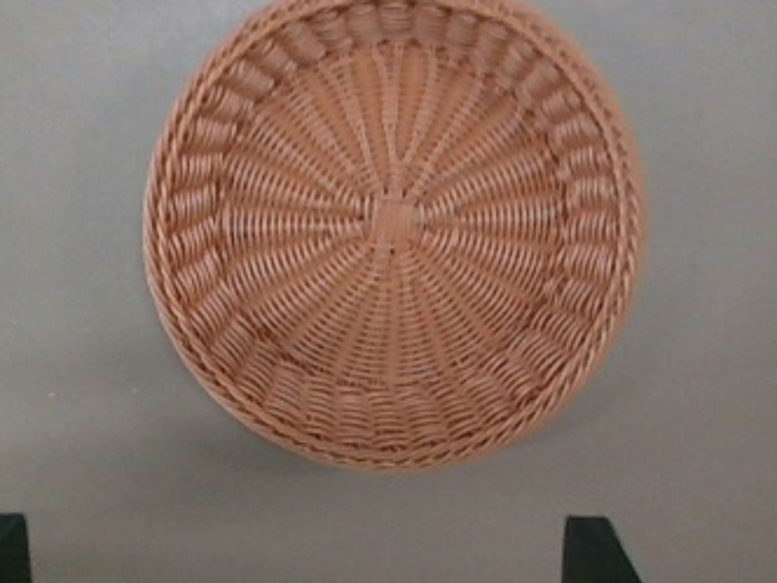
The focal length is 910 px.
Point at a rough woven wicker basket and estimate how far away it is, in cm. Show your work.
Pixel: (394, 186)
Endpoints: (146, 220), (640, 220)
Size in pixels = 640 − 146 = 494 px
Actual size ≈ 29.0 cm
Distance from the camera = focal length × actual size ÷ size in pixels = 910 × 29.0 ÷ 494 = 53.4 cm
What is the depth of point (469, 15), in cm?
52.6
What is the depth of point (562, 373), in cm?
54.9
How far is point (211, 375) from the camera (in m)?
0.54
